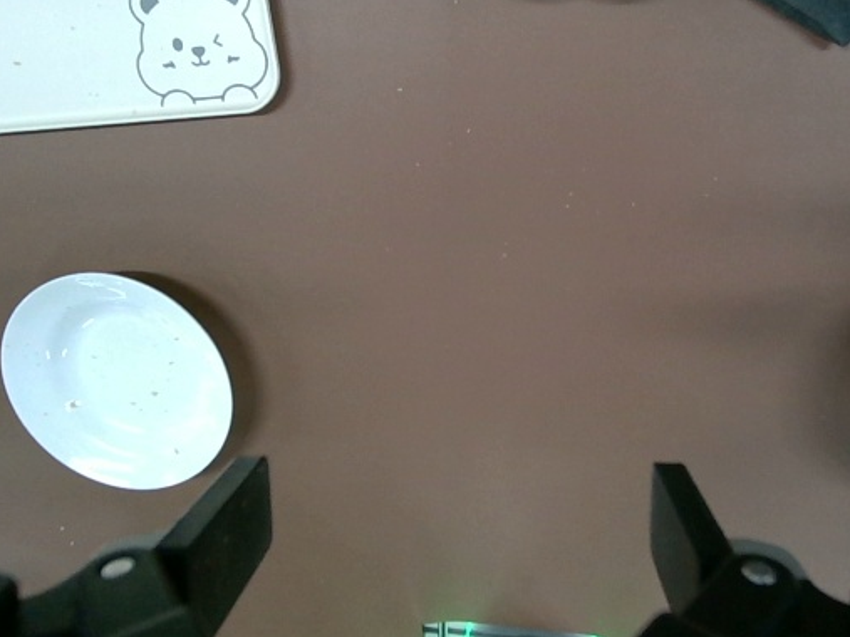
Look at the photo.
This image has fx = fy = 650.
> Does a 14 centimetres opening suffice to grasp the plate at 114,379 across its width? Answer yes or no.
no
